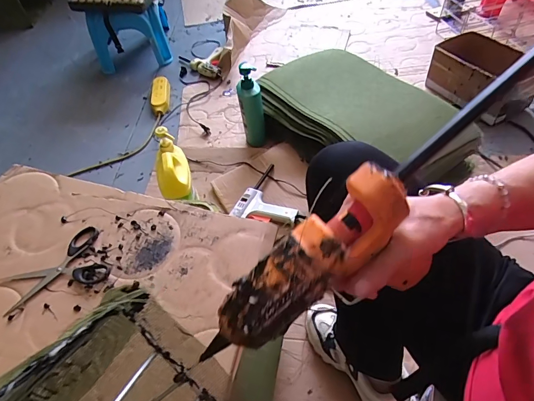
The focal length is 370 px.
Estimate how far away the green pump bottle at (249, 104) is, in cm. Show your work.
Endpoints: (242, 62), (259, 146)
Physical size ≈ 25.1 cm
Apparent size = √((259 − 242)² + (146 − 62)²) = 86 px
Depth = focal length × physical size / apparent size = 370 × 25.1 / 86 = 108.0 cm
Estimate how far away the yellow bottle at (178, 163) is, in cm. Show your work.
Endpoints: (159, 126), (180, 199)
Physical size ≈ 17.7 cm
Apparent size = √((180 − 159)² + (199 − 126)²) = 76 px
Depth = focal length × physical size / apparent size = 370 × 17.7 / 76 = 86.2 cm
